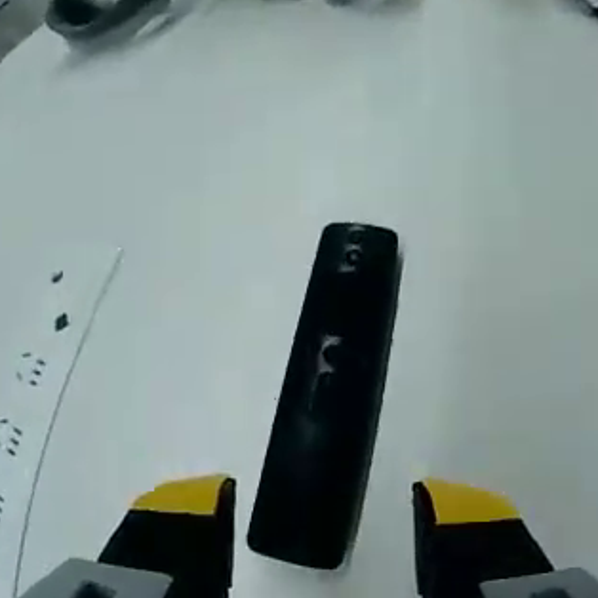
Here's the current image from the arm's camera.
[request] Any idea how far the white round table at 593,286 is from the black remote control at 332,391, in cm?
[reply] 14.4
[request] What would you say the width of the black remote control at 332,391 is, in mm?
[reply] 40
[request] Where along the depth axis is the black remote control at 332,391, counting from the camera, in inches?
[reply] 6.2
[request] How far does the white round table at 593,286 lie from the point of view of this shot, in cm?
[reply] 17.8
